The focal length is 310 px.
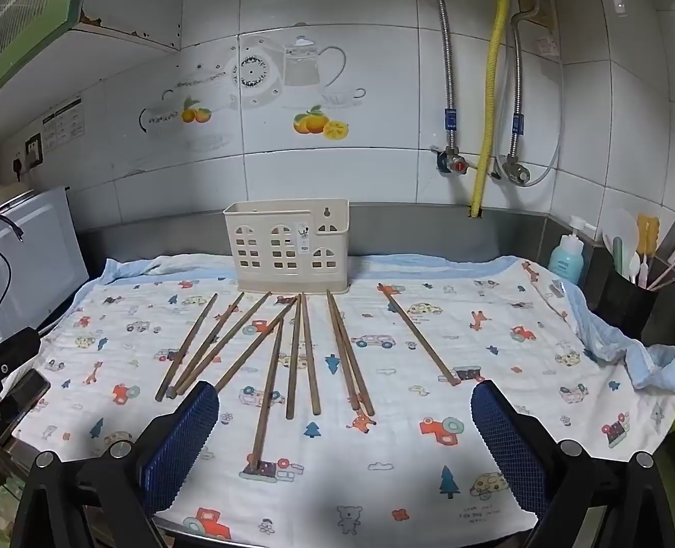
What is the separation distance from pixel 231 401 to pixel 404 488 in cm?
20.4

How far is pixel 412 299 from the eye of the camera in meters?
0.488

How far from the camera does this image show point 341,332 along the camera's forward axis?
1.357ft

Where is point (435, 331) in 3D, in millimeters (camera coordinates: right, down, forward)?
(136, 79, 413)

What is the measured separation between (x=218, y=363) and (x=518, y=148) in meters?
0.659

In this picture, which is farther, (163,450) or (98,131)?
(98,131)

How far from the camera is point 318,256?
18.96 inches

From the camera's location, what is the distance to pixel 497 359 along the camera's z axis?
0.354 metres

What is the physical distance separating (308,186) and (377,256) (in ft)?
0.631

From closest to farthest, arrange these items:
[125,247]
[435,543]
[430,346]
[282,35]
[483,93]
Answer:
[435,543]
[430,346]
[282,35]
[483,93]
[125,247]

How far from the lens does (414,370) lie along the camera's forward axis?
349 mm

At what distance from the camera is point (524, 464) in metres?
0.061

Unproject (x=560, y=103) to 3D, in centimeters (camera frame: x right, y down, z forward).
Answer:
(47.3, -37.9, 47.0)

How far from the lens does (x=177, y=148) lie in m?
0.541

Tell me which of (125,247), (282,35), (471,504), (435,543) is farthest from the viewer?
(125,247)

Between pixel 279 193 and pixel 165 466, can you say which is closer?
pixel 165 466

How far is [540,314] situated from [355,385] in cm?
33.4

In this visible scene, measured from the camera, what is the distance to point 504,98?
48.0 centimetres

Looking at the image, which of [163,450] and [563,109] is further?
[563,109]

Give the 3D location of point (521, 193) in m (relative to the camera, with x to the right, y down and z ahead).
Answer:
(0.394, -0.179, 0.574)

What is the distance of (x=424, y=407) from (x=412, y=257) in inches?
14.15

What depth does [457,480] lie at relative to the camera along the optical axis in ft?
0.710

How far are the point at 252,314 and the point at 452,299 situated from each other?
319 millimetres
